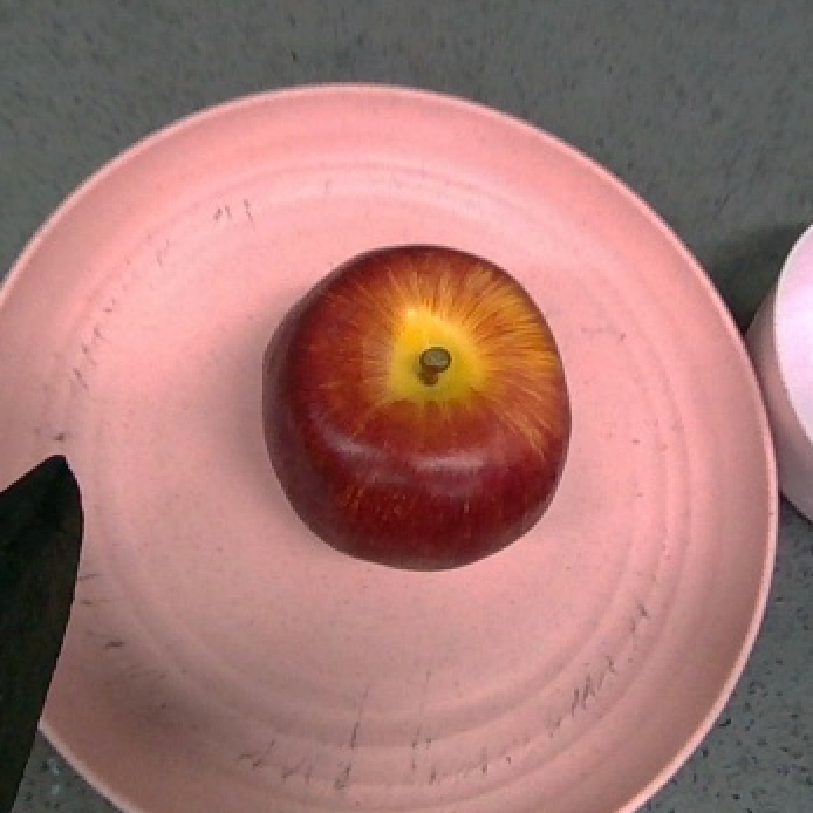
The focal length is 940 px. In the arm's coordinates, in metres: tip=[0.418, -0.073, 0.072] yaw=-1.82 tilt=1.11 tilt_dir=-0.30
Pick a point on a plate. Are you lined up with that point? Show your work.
Plate: at (284, 699)
Spot straight below the gripper: (338, 744)
Gap right in the picture ≈ -0.015 m
Gap up in the picture ≈ 0.011 m
Picture right, in the arm's axes = (cos(yaw), sin(yaw)) = (cos(-1.82), sin(-1.82)) = (-0.247, -0.969)
Picture up, in the arm's axes = (-sin(yaw), cos(yaw)) = (0.969, -0.247)
Move = gap right × picture right + gap up × picture up = -0.015 × (-0.247, -0.969) + 0.011 × (0.969, -0.247) = (0.014, 0.012) m
New position = tip + move = (0.418, -0.073) + (0.014, 0.012) = (0.432, -0.061) m
Length of the move = √(0.014² + 0.012²) = 0.018 m
Lined up (within 0.02 m)? 0.018 < 0.02, so yes
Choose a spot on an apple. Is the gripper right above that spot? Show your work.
Apple: at (413, 401)
Spot straight below the gripper: (338, 744)
Gap right in the picture ≈ 0.009 m
Gap up in the picture ≈ 0.059 m
Picture right, in the arm's axes = (cos(yaw), sin(yaw)) = (cos(-1.82), sin(-1.82)) = (-0.247, -0.969)
Picture up, in the arm's axes = (-sin(yaw), cos(yaw)) = (0.969, -0.247)
Move = gap right × picture right + gap up × picture up = 0.009 × (-0.247, -0.969) + 0.059 × (0.969, -0.247) = (0.055, -0.023) m
New position = tip + move = (0.418, -0.073) + (0.055, -0.023) = (0.473, -0.096) m
Length of the move = √(0.055² + (-0.023)²) = 0.060 m
Lined up (within 0.02 m)? 0.060 ≥ 0.02, so no
